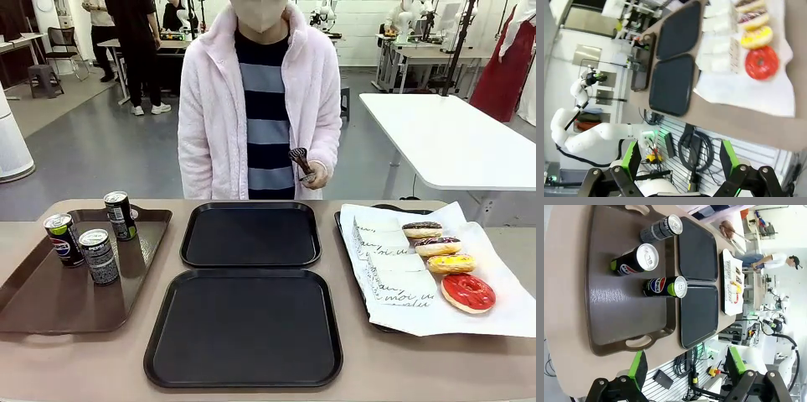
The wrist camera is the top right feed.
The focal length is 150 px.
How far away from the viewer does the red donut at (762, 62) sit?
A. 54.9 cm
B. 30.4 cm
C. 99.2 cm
B

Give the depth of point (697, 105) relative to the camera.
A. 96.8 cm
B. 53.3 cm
B

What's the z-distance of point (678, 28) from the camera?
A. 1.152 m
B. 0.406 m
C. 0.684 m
C

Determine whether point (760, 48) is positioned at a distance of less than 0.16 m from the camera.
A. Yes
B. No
B

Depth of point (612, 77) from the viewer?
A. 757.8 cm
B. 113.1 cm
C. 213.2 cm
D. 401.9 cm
D

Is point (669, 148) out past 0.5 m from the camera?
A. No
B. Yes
B

